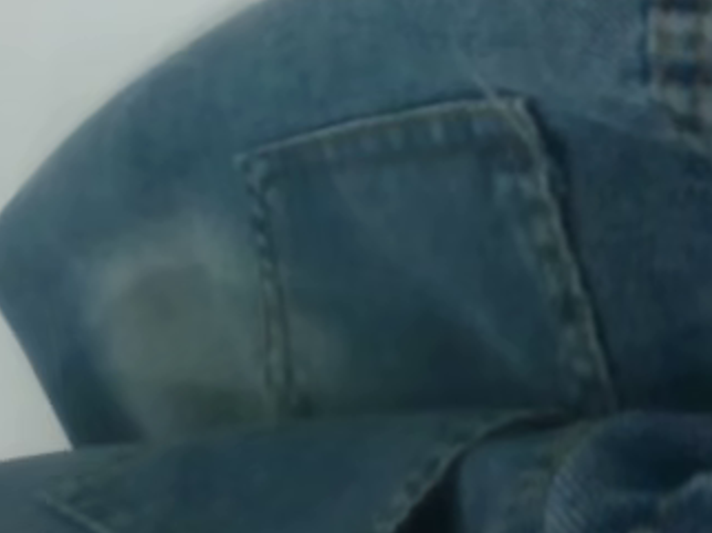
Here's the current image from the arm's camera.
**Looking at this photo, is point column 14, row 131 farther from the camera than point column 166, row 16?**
yes

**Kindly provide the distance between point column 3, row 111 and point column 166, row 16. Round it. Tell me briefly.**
Measured point to point, point column 3, row 111 and point column 166, row 16 are 6 inches apart.

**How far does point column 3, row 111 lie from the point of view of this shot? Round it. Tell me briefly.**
Point column 3, row 111 is at a depth of 19 inches.

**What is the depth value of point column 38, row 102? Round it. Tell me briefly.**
Seen from the camera, point column 38, row 102 lies at a depth of 18 inches.

